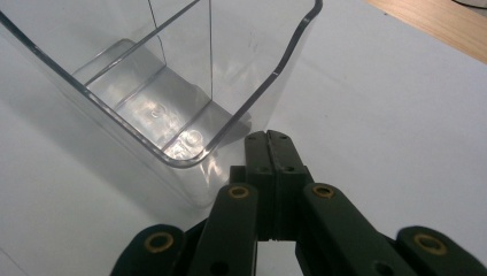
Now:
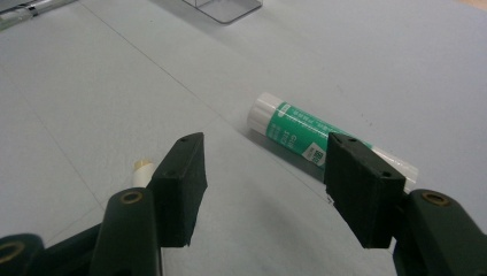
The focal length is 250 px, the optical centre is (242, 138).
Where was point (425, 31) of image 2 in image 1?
[369, 85]
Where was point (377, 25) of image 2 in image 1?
[308, 79]
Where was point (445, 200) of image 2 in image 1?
on the gripper
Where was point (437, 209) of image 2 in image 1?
on the gripper
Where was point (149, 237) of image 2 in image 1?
on the gripper
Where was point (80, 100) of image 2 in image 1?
out of view
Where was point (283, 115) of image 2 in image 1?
out of view
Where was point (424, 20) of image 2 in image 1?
[369, 62]
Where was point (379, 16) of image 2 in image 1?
[312, 60]
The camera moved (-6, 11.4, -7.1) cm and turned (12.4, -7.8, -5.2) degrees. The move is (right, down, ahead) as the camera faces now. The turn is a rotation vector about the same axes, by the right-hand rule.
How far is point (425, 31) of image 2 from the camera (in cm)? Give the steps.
Same point in image 1: (369, 85)
Lens distortion: small
Without the rotation = (369, 85) rotated by (-12.4, 7.8, 5.2) degrees = (415, 152)
Shift in y = 152 - 31 = 121 px
Pixels from centre = 152 - 138 = 14 px
Depth = (focal length · move down - pixels from centre · move ahead) / shift = (250 · 11.4 - 14 · (-7.1)) / 121 = (2850 - (-99.4)) / 121 = 2949.4 / 121 = 24.4 cm
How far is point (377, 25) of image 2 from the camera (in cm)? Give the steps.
Same point in image 1: (308, 79)
Lens distortion: small
Without the rotation = (308, 79) rotated by (-12.4, 7.8, 5.2) degrees = (347, 141)
Shift in y = 141 - 25 = 116 px
Pixels from centre = 141 - 138 = 3 px
Depth = (focal length · move down - pixels from centre · move ahead) / shift = (250 · 11.4 - 3 · (-7.1)) / 116 = (2850 - (-21.3)) / 116 = 2871.3 / 116 = 24.8 cm
